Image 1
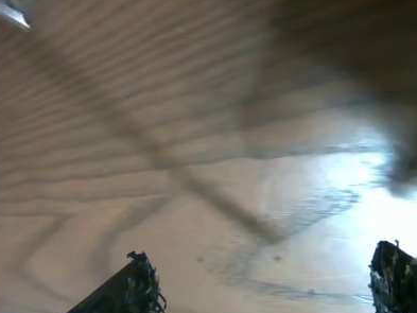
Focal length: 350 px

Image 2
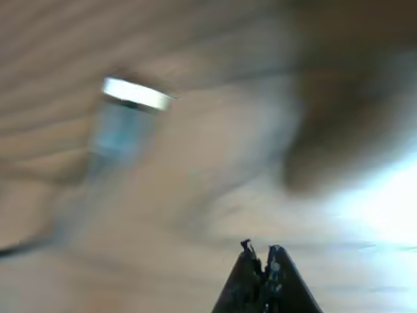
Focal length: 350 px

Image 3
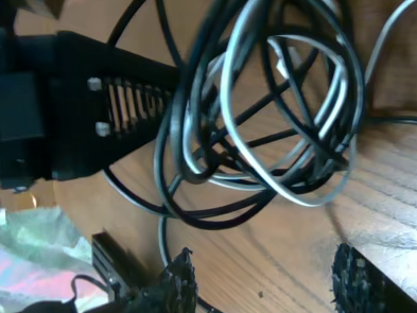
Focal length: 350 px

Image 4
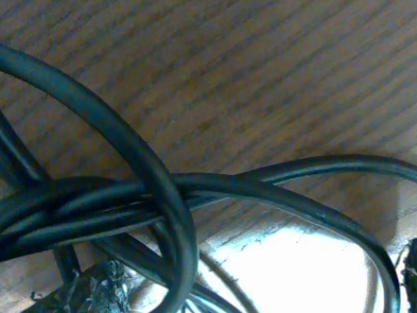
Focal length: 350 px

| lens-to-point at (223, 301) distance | 102 mm |
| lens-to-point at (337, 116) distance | 87 mm |
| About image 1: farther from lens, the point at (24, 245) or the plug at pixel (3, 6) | the point at (24, 245) |
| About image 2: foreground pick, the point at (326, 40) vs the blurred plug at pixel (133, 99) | the point at (326, 40) |
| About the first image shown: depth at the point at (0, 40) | 171 mm |
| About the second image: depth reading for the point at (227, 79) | 95 mm |
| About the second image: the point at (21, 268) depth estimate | 239 mm |
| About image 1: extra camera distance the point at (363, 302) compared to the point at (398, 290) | 55 mm |
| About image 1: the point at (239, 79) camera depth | 117 mm |
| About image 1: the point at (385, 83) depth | 93 mm |
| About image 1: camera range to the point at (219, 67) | 119 mm |
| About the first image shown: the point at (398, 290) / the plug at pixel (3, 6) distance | 184 mm |
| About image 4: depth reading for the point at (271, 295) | 104 mm |
